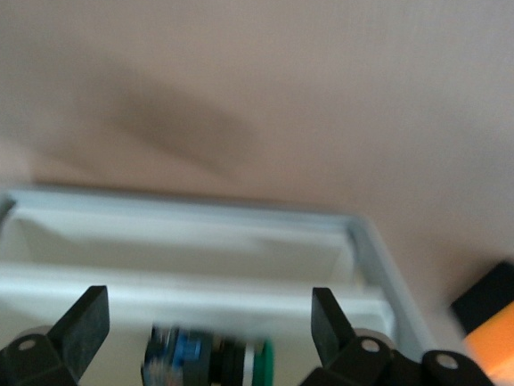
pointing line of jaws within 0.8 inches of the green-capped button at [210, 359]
No
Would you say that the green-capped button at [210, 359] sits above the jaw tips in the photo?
No
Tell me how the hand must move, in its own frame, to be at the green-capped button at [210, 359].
Left 0.1 inches, then down 1.8 inches, then forward 1.1 inches
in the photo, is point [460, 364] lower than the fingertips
Yes
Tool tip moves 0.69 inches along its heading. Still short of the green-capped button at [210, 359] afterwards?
Yes
